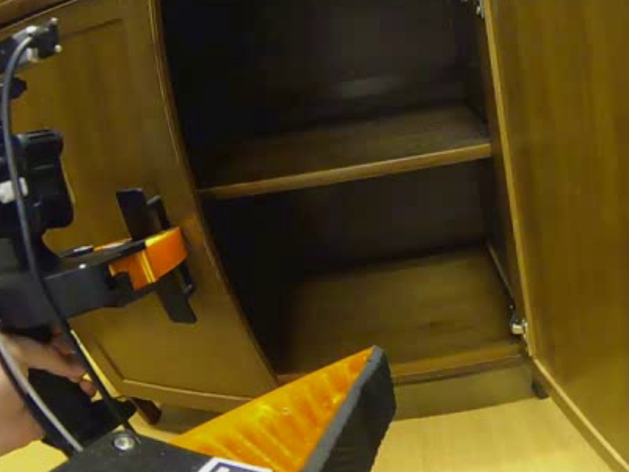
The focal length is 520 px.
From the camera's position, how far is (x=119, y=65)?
17.58 inches

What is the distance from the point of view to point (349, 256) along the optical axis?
3.001ft

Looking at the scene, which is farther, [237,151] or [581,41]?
[237,151]

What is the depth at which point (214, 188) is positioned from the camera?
50.6 cm

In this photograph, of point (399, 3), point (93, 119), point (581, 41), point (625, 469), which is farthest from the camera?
point (399, 3)

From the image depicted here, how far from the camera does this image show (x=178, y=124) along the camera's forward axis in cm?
47.0

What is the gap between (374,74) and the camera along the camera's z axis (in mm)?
740

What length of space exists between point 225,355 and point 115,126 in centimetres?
30.9

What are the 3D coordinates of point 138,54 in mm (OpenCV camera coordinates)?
(-182, -178, 438)

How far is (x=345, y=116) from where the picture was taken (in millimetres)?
727

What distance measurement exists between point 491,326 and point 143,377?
18.73 inches

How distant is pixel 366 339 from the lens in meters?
0.681

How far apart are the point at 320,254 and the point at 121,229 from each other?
1.515ft

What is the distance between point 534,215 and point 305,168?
232 mm

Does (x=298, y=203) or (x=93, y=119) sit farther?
(x=298, y=203)

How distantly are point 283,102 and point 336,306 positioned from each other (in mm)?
371

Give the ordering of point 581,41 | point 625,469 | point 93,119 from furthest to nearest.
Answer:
point 93,119
point 625,469
point 581,41

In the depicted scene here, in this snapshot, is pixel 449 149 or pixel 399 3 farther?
pixel 399 3

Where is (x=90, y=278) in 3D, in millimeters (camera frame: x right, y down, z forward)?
(-223, 57, 457)

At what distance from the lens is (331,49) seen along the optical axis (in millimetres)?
737

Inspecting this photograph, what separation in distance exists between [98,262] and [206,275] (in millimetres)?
126

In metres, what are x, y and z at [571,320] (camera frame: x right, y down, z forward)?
(0.195, 0.084, 0.358)

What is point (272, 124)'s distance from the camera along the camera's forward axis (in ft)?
2.656
